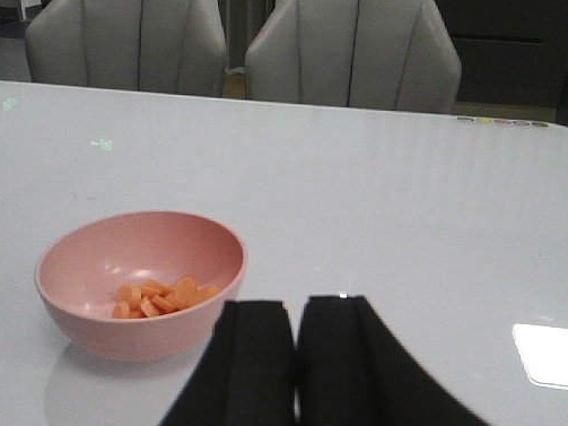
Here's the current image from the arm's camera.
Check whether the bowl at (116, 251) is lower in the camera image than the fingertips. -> no
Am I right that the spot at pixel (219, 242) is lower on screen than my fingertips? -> no
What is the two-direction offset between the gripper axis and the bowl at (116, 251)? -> left 129 millimetres, then down 119 millimetres
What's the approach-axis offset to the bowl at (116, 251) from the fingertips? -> 273 millimetres
